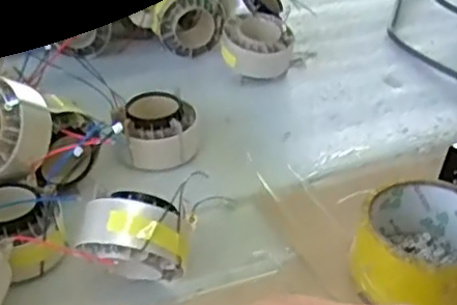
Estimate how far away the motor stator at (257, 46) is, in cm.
63.6
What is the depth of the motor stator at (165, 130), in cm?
52.5
